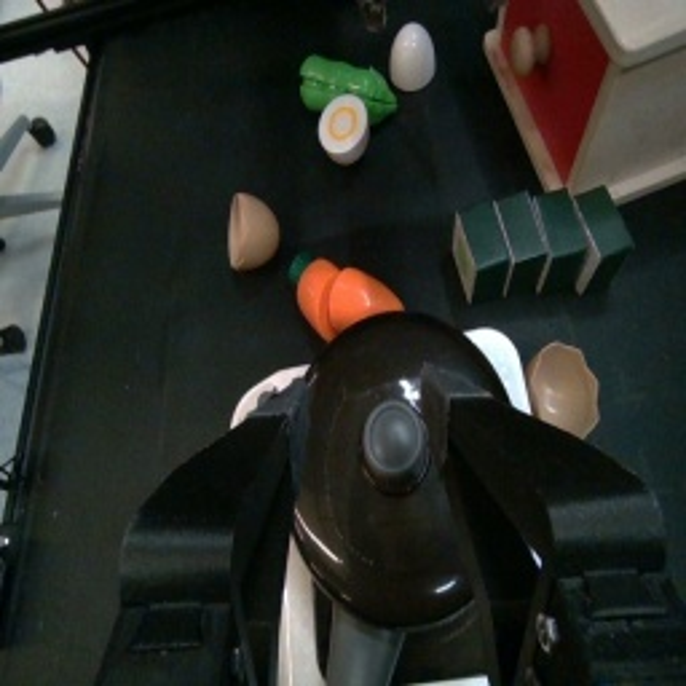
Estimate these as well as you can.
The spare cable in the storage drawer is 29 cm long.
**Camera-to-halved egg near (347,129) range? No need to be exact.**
33 cm

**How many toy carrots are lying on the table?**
There is one toy carrot.

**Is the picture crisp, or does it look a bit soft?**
A bit soft and grainy

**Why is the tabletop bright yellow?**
The tabletop isn't yellow; it's black.

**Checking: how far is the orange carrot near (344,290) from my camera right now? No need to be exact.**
27 cm

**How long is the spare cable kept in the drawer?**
The spare cable is 29 cm long.

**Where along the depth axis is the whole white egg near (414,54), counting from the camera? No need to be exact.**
34 cm

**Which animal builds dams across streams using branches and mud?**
The beaver

